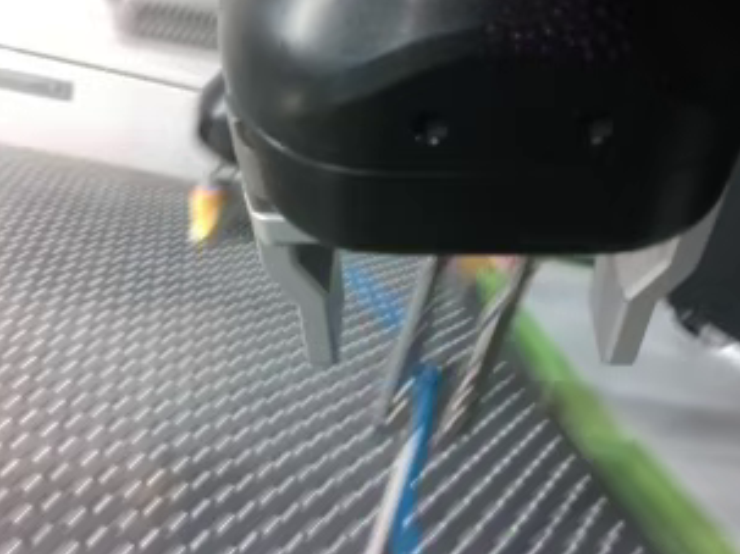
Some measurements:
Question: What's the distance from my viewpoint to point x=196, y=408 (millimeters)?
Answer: 406 millimeters

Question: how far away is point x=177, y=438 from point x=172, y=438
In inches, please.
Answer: 0.1 inches

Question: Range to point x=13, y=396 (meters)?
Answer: 0.375 meters

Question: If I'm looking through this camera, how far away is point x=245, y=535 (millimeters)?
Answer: 320 millimeters

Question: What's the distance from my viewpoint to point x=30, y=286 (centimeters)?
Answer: 49.1 centimeters

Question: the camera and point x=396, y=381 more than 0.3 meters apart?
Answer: no

